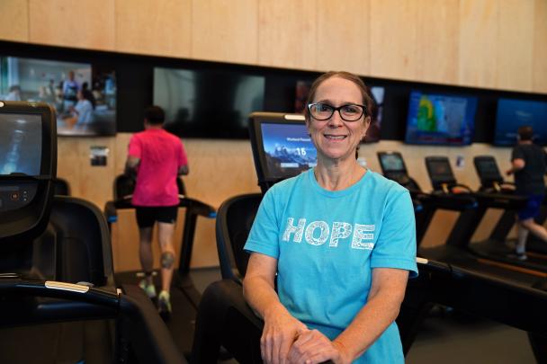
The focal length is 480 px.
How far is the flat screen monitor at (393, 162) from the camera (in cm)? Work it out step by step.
Edges: (377, 152), (407, 172)
True span ≈ 38.6 cm
Span in the image = √((407 - 377)² + (172 - 152)²) = 36 px
Depth = focal length × true span / span in the image = 480 × 38.6 / 36 = 514.7 cm
